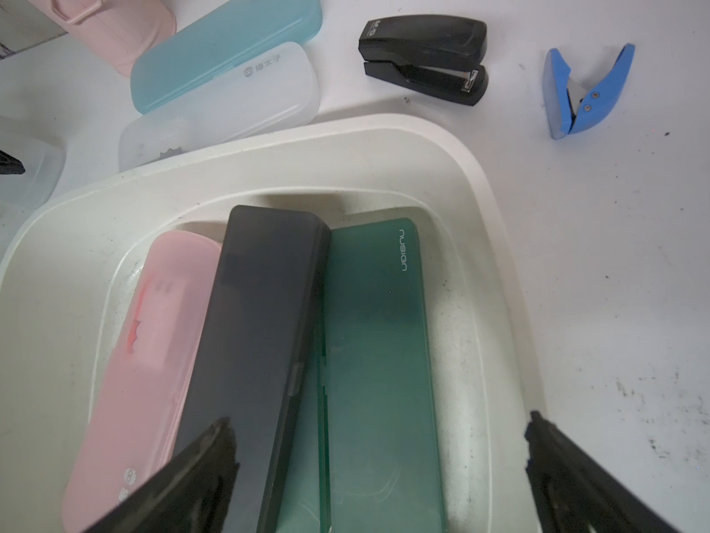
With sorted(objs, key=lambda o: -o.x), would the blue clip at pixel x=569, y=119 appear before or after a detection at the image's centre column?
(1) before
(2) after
(1) before

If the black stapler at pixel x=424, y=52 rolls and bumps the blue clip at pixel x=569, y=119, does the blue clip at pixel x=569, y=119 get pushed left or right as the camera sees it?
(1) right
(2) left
(1) right

